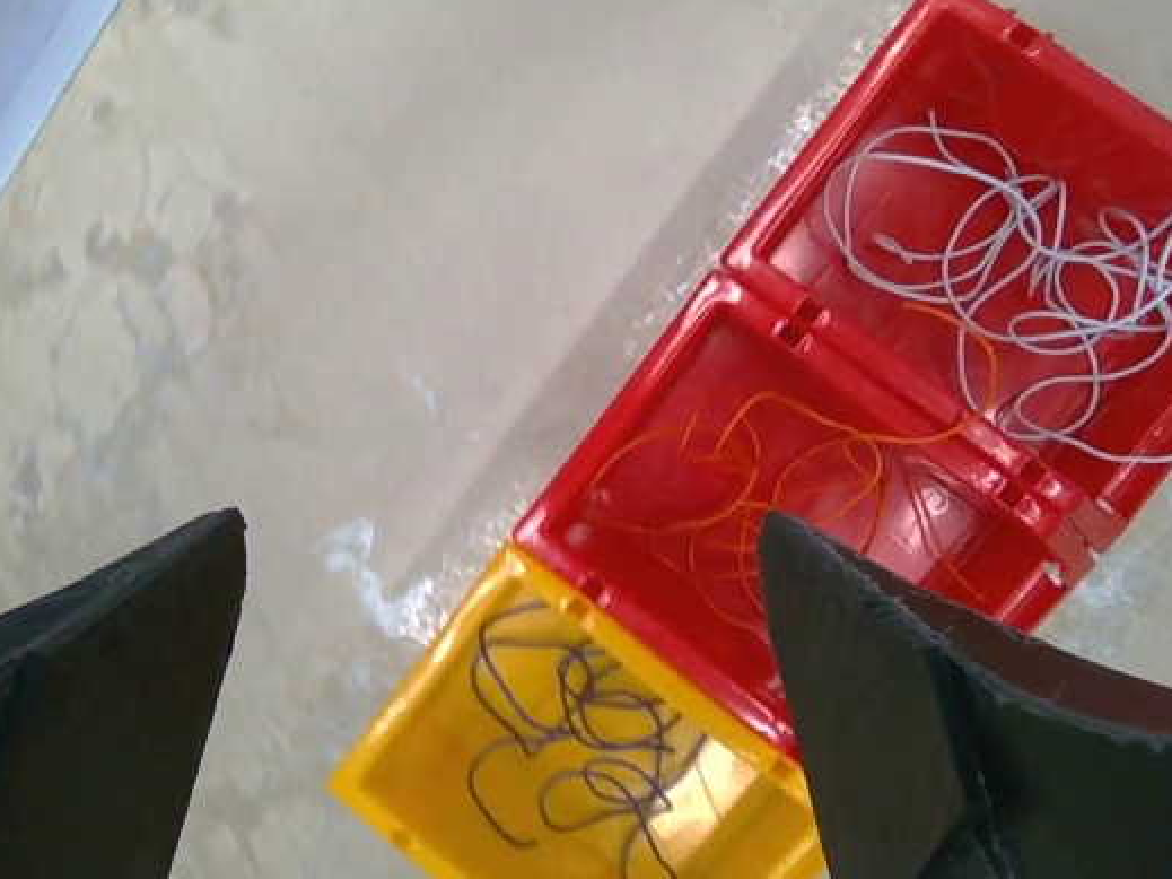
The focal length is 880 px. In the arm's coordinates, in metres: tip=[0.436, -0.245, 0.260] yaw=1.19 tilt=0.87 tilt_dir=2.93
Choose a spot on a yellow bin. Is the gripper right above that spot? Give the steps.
Yellow bin: at (529, 823)
Going straight down, the gripper lands at: (610, 453)
Error right in the picture ≈ -0.039 m
Error up in the picture ≈ -0.158 m
Picture right, in the arm's axes = (cos(yaw), sin(yaw)) = (cos(1.19), sin(1.19)) = (0.372, 0.928)
Picture up, in the arm's axes = (-sin(yaw), cos(yaw)) = (-0.928, 0.372)
Move = error right * picture right + error up * picture up = -0.039 * (0.372, 0.928) + (-0.158) * (-0.928, 0.372) = (0.132, -0.095) m
New position = tip + move = (0.436, -0.245) + (0.132, -0.095) = (0.568, -0.340) m
Distance to move = sqrt(0.132^2 + (-0.095)^2) = 0.163 m
Lined up (within 0.02 m)? 0.163 >= 0.02, so no
